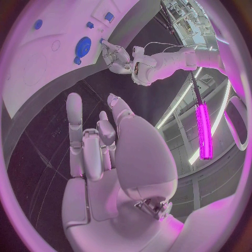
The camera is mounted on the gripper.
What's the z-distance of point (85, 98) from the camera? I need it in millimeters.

About 739 millimeters.

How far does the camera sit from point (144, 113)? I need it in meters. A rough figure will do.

That's 1.21 meters.

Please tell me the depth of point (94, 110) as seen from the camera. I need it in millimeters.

789 millimeters.

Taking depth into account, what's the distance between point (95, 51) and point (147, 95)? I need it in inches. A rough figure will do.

~39 inches

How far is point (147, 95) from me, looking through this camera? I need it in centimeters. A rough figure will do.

I'd say 107 centimeters.

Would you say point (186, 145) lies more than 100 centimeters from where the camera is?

yes

